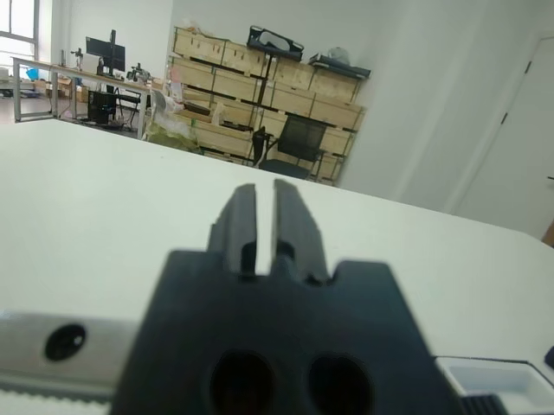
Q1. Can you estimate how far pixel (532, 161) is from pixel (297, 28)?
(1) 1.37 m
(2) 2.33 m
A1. 2

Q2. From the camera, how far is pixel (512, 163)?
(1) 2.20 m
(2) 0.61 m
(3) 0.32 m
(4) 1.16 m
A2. 1

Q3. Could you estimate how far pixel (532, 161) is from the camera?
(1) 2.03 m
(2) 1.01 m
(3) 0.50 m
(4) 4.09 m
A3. 1

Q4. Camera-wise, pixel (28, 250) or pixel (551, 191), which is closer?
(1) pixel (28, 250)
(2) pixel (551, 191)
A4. 1

